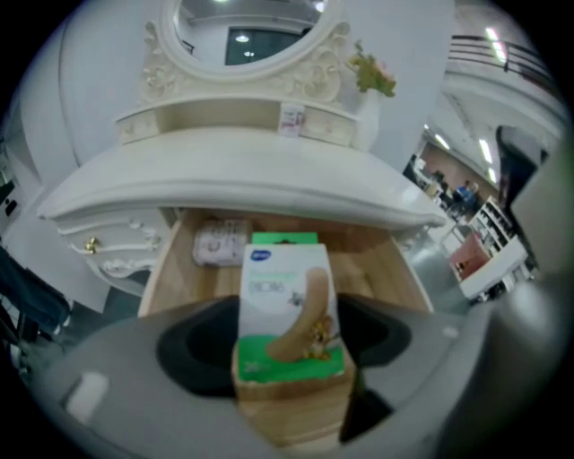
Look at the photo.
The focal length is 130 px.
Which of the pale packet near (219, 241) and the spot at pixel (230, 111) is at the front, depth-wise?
The pale packet near (219, 241).
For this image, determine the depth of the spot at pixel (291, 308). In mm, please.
81 mm.
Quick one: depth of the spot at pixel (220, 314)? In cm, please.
6.1 cm.
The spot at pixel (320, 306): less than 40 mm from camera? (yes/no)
No.
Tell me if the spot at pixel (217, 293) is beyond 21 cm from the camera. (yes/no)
No.
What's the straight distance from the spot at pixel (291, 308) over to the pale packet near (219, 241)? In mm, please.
135 mm.
